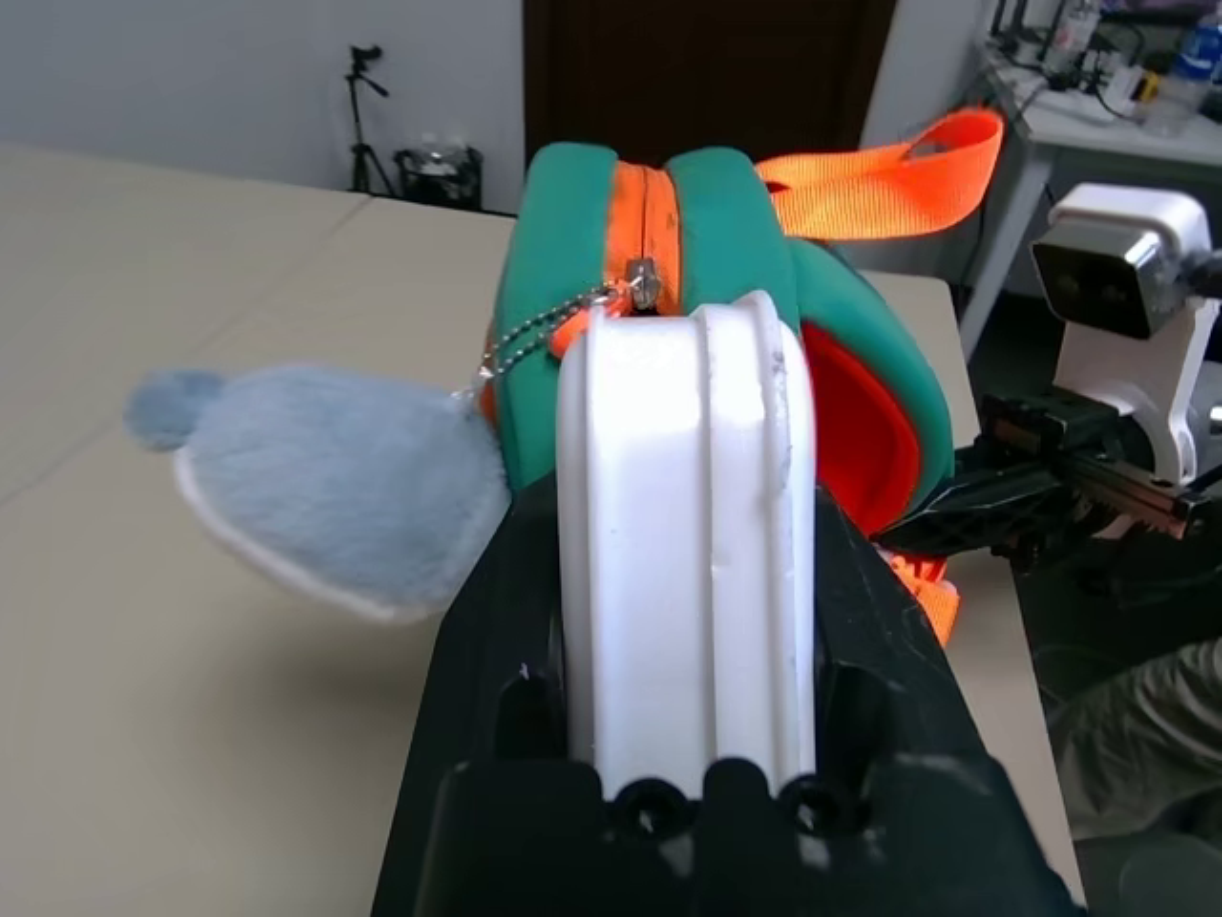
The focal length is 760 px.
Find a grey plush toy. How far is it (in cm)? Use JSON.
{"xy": [354, 486], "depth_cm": 19.2}
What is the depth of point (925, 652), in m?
0.08
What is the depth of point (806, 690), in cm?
8.0
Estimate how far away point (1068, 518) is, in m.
0.29
